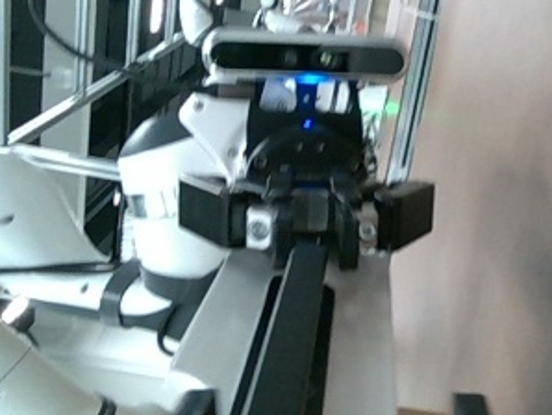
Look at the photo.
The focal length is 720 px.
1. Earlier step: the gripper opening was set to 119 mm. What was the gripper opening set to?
119 mm.
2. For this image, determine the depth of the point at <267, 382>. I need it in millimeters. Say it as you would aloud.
one hundred ninety-one millimetres
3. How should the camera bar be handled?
Gently, without touching its lenses.
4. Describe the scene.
A robot arm with a black two-jaw gripper faces the camera, with a silver and black camera bar mounted on it. White robot arm parts, cables and metal frame rails are on the left. A plain, pale brownish surface fills the right side.
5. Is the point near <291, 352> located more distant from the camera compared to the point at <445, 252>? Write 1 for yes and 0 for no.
0
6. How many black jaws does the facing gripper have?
Two.
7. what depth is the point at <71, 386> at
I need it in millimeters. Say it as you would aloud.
eight hundred ninety-eight millimetres
